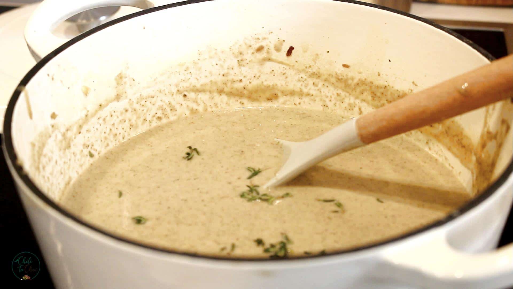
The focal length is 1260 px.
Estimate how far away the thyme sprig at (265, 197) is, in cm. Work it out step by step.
Edge pixels: (242, 191), (290, 196)
Real size ≈ 2.6 cm
Size in the image = sqrt((290 - 242)^2 + (196 - 191)^2) = 48 px
Distance from the camera = focal length * real size / size in the image = 1260 * 2.6 / 48 = 68.2 cm
